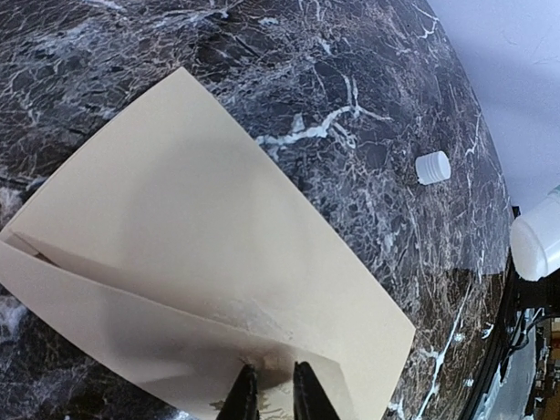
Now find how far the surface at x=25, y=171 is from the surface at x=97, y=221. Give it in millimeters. 33
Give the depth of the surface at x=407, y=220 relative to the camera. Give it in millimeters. 214
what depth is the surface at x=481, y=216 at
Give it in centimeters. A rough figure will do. 33
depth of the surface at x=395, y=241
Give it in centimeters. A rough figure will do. 20
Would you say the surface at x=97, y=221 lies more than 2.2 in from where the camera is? yes
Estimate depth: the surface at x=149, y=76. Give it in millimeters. 115
